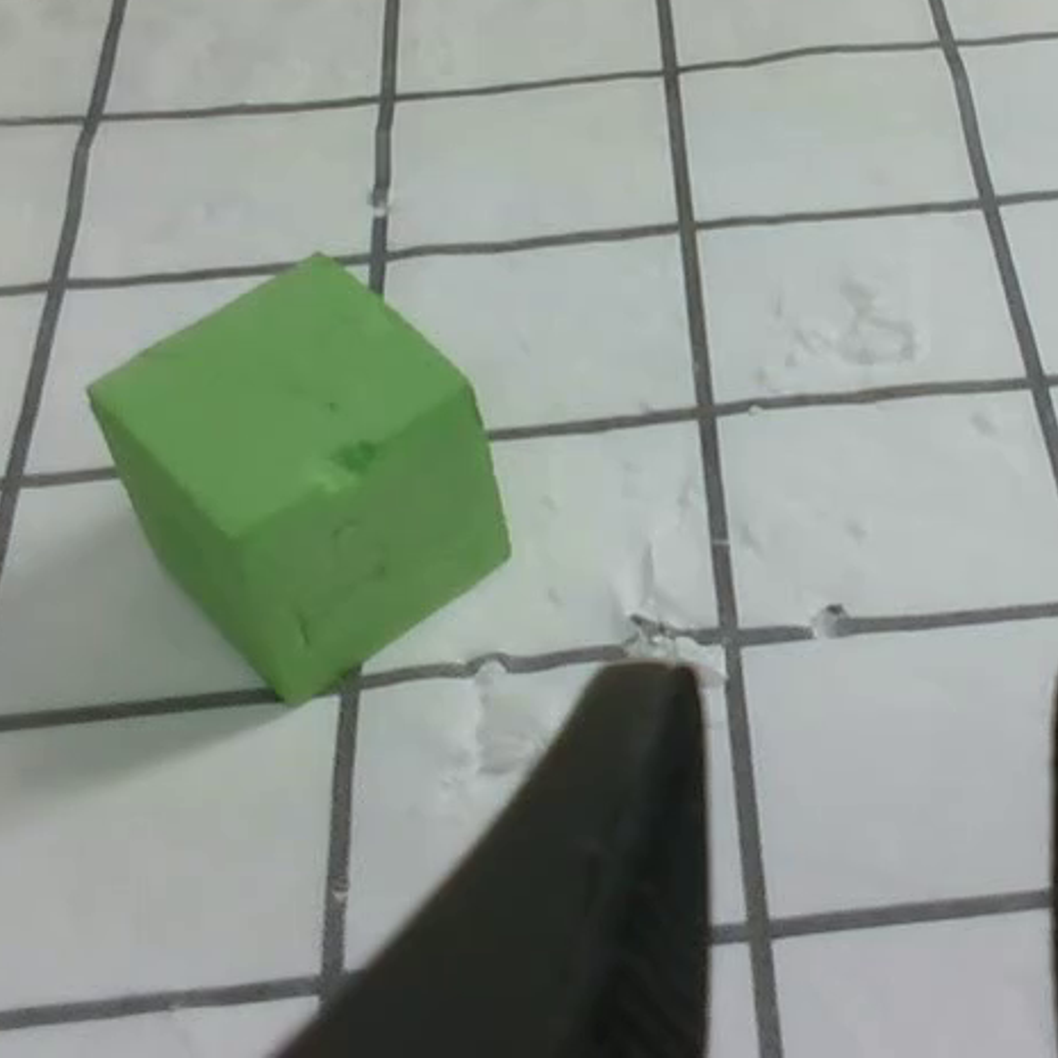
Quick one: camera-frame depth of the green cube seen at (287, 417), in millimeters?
245 millimeters, roughly.
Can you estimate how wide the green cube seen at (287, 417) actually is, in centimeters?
Around 4.6 centimeters, I'd say.
